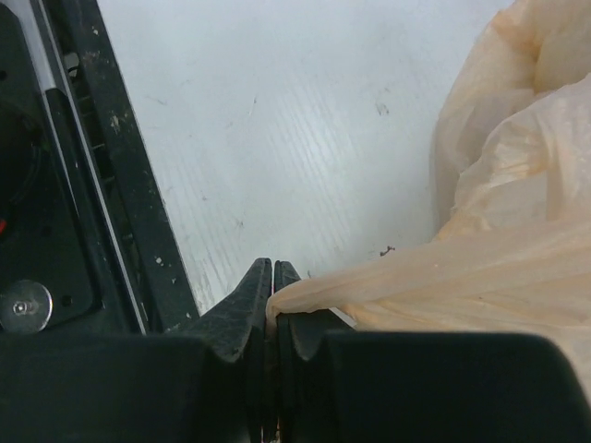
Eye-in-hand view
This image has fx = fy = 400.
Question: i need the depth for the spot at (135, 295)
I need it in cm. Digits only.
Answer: 22.2

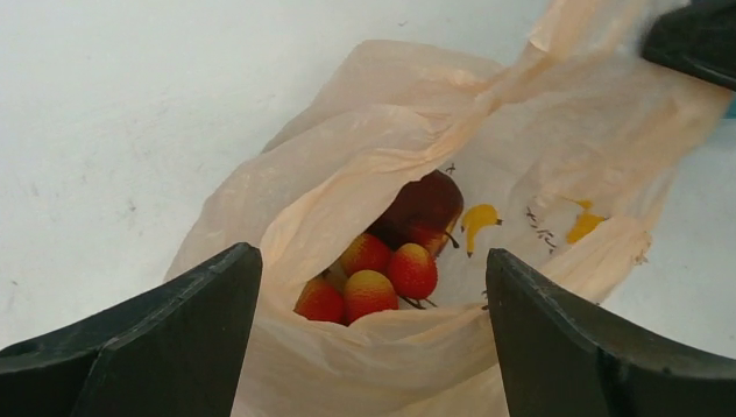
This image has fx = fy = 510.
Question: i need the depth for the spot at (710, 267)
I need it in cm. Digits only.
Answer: 47.1

